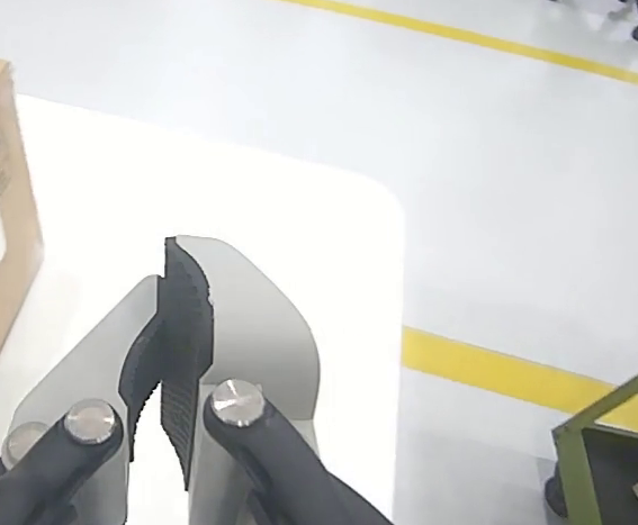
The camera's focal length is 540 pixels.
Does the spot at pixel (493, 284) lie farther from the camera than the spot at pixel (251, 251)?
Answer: yes
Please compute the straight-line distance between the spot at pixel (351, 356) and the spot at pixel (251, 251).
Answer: 0.11 metres
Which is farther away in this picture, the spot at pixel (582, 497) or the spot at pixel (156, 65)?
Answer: the spot at pixel (156, 65)
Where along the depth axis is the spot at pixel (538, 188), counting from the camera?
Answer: 1.63 metres
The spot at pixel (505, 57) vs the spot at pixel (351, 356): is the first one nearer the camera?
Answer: no
